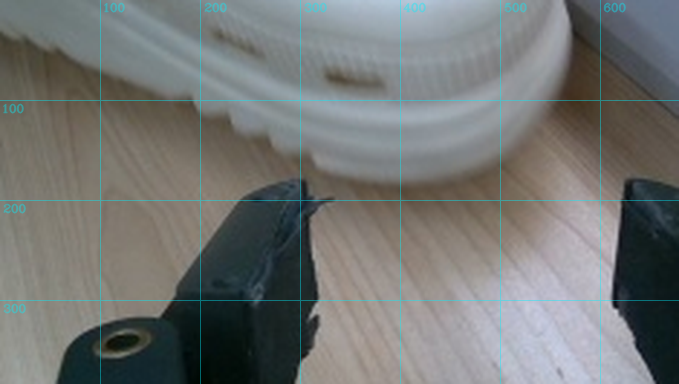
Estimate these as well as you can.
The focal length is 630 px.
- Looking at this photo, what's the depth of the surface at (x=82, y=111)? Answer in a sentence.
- The picture puts the surface at (x=82, y=111) at a depth of 266 mm.
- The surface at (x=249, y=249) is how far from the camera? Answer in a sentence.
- Looking through the camera, the surface at (x=249, y=249) is about 79 mm away.
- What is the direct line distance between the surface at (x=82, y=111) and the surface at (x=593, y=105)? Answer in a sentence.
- From the surface at (x=82, y=111) to the surface at (x=593, y=105) it is 199 mm.
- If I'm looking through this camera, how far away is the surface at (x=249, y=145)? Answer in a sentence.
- Seen from the camera, the surface at (x=249, y=145) lies at a depth of 237 mm.
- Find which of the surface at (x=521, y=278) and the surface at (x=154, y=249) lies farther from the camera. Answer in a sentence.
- Ranking the surface at (x=521, y=278) and the surface at (x=154, y=249) by depth, the farther comes out as the surface at (x=154, y=249).
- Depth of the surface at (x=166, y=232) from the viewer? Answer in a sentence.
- Relative to the camera, the surface at (x=166, y=232) sits at a depth of 225 mm.
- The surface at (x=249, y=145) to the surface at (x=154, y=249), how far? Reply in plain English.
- Straight-line distance, the surface at (x=249, y=145) to the surface at (x=154, y=249): 50 mm.
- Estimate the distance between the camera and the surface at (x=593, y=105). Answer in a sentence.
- The surface at (x=593, y=105) appears at a camera distance of 212 mm.
